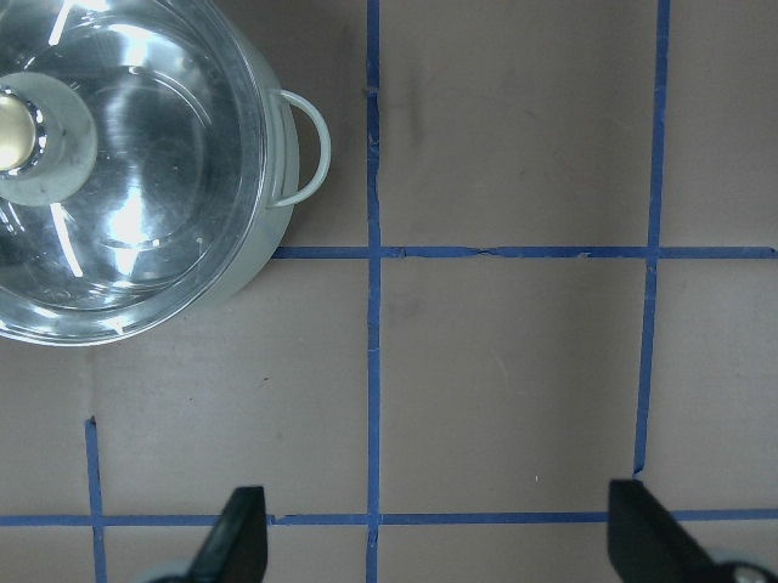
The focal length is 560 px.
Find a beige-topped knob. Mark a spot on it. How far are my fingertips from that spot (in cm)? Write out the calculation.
Where the fingertips would meet: at (434, 499), depth ≈ 16.0 cm
Beige-topped knob: at (17, 124), depth ≈ 27.1 cm
Forward = object depth - fingertip depth = 27.1 - 16.0 = 11.1 cm
Right of the fingertips ≈ -19.4 cm
Down from the fingertips ≈ -13.9 cm
Distance = sqrt(forward^2 + right^2 + down^2) = sqrt(11.1^2 + (-19.4)^2 + (-13.9)^2) = 26.3 cm
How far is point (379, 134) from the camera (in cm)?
46.3
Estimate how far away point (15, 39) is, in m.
0.370
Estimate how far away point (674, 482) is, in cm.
50.3
